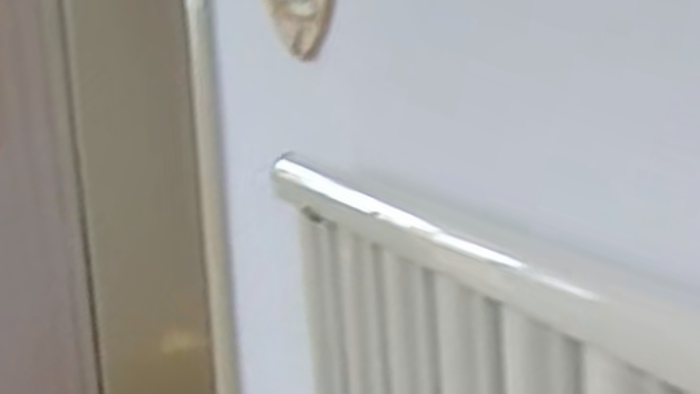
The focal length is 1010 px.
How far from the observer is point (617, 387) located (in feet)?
1.817

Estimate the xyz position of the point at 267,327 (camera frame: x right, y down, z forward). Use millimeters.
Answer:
(-108, 173, 1348)

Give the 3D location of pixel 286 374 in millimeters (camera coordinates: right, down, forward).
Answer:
(-84, 237, 1358)

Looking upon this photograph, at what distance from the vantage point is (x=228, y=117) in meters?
1.291

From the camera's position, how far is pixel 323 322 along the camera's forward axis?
93.9 centimetres

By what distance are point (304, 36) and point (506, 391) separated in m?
0.461

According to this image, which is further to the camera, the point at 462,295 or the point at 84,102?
the point at 84,102

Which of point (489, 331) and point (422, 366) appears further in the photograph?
point (422, 366)

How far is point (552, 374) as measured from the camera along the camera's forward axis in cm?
61.3

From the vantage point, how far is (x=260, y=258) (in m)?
1.311

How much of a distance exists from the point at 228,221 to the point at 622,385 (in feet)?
2.844

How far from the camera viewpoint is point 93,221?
2.241 metres

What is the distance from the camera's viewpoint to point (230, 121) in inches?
50.84

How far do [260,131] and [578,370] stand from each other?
0.750 meters

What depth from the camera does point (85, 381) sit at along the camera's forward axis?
7.589 ft

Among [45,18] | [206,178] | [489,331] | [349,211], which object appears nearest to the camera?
[489,331]

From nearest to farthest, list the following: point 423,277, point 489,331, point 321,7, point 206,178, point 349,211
1. point 489,331
2. point 423,277
3. point 349,211
4. point 321,7
5. point 206,178

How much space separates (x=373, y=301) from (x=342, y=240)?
63 millimetres

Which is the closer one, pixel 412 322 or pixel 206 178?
pixel 412 322

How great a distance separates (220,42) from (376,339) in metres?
0.554

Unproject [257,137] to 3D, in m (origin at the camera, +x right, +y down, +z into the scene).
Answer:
(-0.115, -0.074, 1.283)

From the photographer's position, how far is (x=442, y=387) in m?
0.769

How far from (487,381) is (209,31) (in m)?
0.734
